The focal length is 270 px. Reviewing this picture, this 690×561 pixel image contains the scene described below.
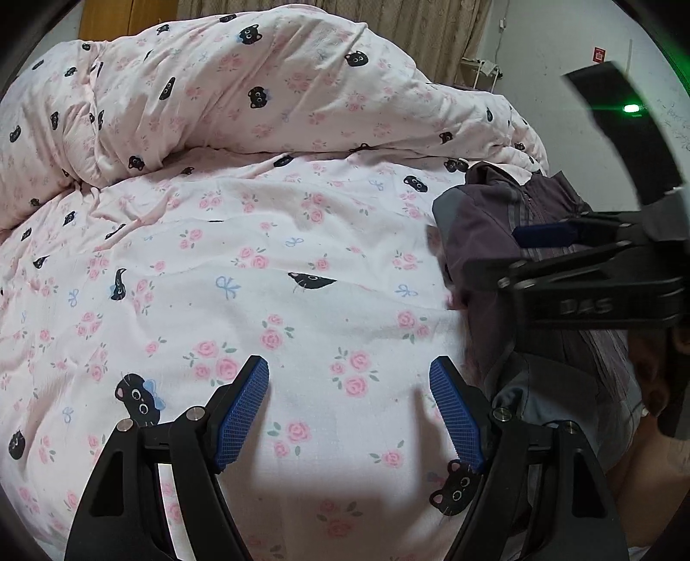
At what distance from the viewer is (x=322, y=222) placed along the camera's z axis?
0.231 m

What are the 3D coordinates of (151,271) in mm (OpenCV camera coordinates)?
(-157, -16, 171)

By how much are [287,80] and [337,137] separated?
0.109 meters

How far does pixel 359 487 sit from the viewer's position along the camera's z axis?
9.8cm

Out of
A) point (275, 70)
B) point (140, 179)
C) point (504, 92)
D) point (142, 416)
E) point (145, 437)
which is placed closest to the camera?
point (145, 437)

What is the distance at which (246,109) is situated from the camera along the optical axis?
0.914 ft

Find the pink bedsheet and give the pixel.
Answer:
(258,268)

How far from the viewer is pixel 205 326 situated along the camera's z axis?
143 millimetres

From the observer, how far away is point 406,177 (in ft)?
1.106

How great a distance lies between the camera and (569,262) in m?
0.080

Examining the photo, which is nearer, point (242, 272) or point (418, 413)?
point (418, 413)

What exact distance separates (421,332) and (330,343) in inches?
2.23

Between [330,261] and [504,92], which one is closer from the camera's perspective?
[330,261]

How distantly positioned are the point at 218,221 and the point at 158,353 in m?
0.137

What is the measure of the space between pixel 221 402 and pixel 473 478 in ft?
0.414

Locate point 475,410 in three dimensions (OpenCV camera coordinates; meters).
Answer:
(0.043, 0.039, 0.073)

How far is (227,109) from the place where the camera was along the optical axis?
0.274 m

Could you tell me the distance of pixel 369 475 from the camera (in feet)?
0.337
